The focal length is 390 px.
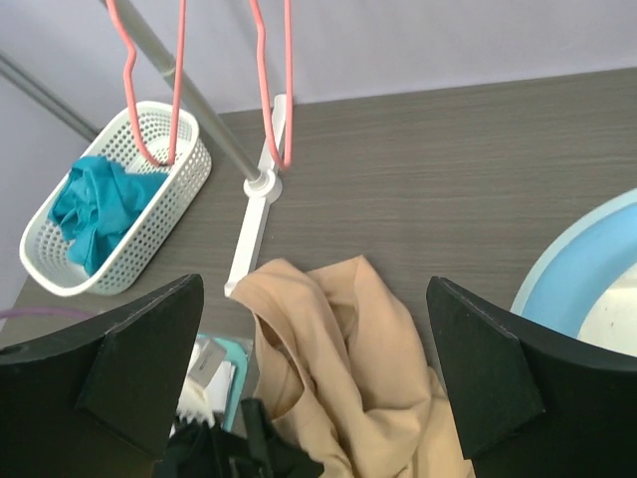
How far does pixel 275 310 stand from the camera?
48.4 centimetres

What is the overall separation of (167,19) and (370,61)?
31.8cm

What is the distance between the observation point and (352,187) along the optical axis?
589mm

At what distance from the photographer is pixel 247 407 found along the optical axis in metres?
0.328

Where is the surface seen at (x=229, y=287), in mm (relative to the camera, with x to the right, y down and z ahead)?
(-127, 68, 548)

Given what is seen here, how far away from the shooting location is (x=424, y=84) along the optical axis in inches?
24.48

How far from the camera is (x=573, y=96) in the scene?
531 millimetres

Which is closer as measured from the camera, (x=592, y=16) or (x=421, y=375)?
(x=421, y=375)

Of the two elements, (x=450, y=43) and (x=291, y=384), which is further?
(x=450, y=43)

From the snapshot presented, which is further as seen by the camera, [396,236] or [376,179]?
[376,179]

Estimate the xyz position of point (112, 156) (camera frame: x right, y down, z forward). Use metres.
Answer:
(-0.398, -0.157, 0.743)

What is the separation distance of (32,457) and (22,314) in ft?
2.690

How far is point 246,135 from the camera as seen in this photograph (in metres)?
0.719

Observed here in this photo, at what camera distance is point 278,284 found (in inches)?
19.69

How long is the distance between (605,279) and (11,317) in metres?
0.895

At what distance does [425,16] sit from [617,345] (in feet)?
1.577

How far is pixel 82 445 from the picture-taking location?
0.250 ft

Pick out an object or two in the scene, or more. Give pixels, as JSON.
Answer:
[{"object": "hangers", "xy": [287, 90]}]
